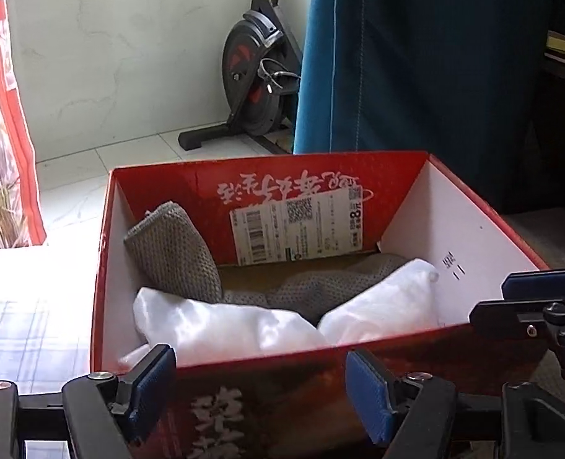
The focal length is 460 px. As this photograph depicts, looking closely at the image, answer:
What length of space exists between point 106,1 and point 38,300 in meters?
1.662

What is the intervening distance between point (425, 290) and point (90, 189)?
5.124ft

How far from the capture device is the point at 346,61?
0.476 m

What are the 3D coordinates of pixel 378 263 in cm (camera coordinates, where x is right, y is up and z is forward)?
(9.0, -3.1, 42.6)

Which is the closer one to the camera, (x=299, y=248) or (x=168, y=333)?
(x=168, y=333)

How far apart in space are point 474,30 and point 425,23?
0.188 ft

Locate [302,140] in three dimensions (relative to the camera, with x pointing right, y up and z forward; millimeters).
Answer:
(26, 117, 607)

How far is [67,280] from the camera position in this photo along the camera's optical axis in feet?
1.484

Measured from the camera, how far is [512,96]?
49.4 cm

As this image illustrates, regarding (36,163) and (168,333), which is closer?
(168,333)

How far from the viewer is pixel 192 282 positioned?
343 mm

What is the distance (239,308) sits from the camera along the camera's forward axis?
31.7cm

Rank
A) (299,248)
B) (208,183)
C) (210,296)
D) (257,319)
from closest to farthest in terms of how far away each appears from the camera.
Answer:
(257,319)
(210,296)
(208,183)
(299,248)

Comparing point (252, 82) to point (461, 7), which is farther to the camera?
point (252, 82)

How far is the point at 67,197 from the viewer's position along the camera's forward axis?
1.582 metres

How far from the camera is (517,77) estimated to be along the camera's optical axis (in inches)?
18.84

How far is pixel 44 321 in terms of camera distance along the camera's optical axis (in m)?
0.397

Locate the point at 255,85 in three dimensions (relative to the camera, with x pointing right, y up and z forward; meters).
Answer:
(-0.099, 0.548, 1.706)

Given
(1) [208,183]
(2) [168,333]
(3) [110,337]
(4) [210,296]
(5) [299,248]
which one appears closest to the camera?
(3) [110,337]

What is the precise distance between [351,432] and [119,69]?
6.249 feet

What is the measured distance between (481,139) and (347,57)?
0.646 feet

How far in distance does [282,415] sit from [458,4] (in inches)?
17.29

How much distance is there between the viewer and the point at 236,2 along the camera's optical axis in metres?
1.921
